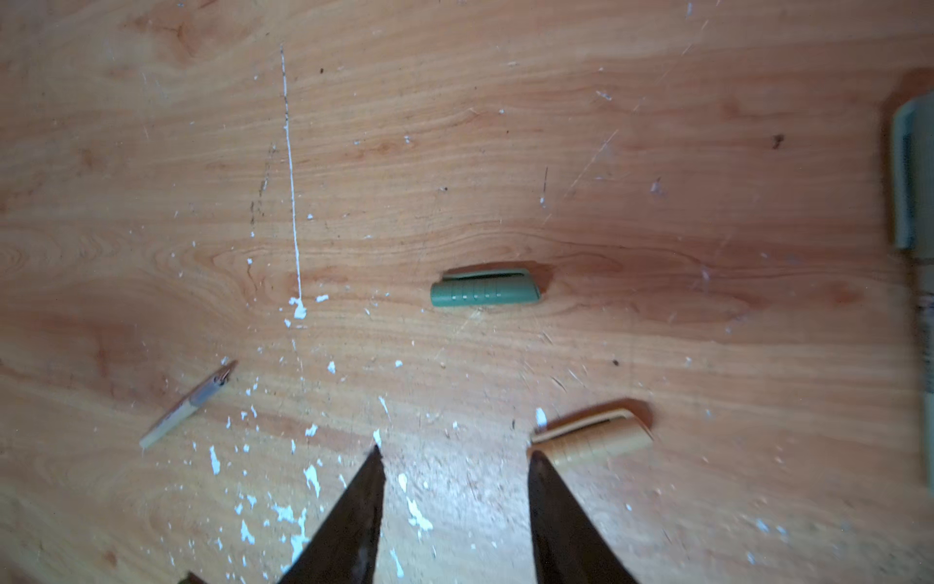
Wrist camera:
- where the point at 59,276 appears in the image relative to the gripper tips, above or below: above
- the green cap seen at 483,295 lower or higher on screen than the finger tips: higher
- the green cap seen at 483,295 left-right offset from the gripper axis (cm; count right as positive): 1.6
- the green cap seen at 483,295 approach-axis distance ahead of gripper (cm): 8.9
